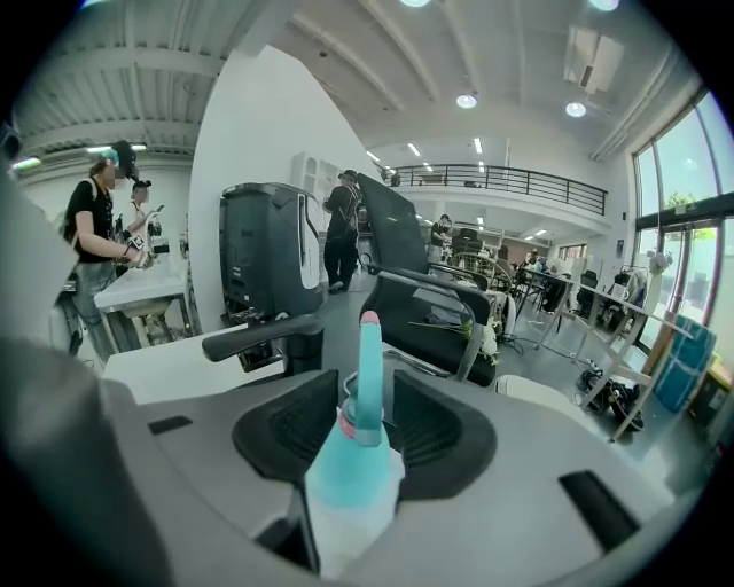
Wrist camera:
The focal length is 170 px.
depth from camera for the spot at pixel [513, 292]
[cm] Depth: 286 centimetres.
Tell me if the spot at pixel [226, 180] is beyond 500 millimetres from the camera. yes
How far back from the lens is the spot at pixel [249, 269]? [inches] Depth: 41 inches.
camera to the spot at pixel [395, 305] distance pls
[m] The spot at pixel [395, 305] sits about 0.79 metres away.
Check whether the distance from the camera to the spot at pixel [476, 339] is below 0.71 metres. yes
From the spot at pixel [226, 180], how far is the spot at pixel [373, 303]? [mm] Best guess: 1666 millimetres.
